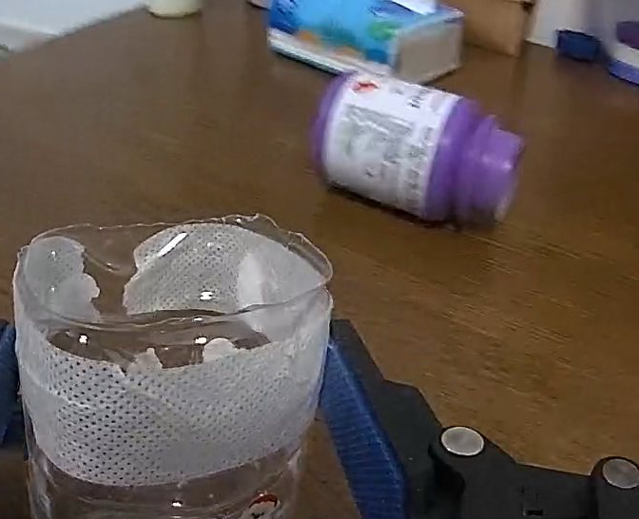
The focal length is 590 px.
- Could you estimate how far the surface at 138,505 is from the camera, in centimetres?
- 9.6 centimetres
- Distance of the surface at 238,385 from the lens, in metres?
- 0.095 metres
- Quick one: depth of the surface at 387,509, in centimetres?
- 8.2 centimetres
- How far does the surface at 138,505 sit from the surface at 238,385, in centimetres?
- 3.0 centimetres
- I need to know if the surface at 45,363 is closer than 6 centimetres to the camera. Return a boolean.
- False
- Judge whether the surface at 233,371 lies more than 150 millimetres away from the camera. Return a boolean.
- False
